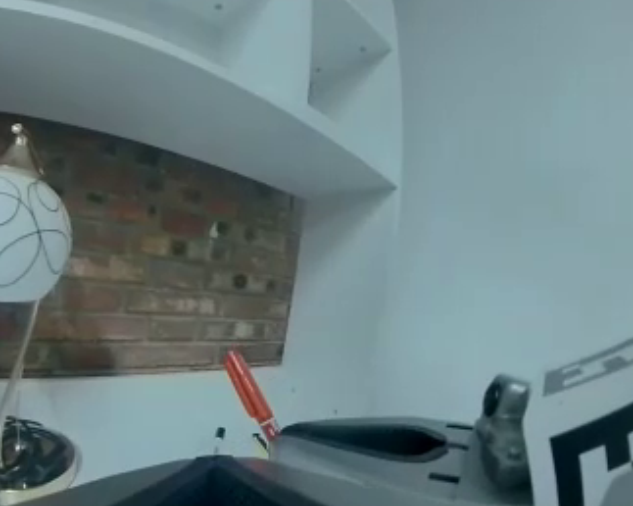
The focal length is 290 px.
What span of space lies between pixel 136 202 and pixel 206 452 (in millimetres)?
479

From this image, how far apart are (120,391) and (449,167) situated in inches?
29.12

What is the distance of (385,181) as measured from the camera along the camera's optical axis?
23.99 inches

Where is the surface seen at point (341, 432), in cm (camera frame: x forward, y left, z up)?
(16.1, -2.1, -10.4)

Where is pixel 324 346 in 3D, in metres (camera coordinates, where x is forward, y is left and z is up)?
(0.670, -0.024, -0.208)

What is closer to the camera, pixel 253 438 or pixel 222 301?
pixel 253 438

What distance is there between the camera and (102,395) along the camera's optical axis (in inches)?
14.60

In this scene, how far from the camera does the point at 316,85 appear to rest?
780 millimetres

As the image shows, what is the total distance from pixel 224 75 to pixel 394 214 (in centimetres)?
41.8

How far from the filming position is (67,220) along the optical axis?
216mm

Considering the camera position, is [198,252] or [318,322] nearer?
[198,252]

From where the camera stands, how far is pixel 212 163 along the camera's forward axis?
56.3cm

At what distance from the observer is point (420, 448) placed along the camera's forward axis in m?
0.153

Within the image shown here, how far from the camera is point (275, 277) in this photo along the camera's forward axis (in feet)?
2.598

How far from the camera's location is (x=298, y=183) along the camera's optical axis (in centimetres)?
66.5

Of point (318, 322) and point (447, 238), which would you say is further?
point (318, 322)

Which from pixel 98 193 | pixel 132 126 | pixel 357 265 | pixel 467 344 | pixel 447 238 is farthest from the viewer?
pixel 357 265

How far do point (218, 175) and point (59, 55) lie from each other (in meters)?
0.439

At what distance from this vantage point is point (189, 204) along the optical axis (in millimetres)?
595

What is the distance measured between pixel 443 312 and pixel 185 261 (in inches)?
20.40

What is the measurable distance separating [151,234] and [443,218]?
1.842ft

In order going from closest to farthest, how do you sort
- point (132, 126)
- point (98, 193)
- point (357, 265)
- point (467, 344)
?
point (132, 126) → point (98, 193) → point (467, 344) → point (357, 265)

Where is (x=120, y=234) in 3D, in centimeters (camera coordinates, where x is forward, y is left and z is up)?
(48.0, 35.9, 4.9)
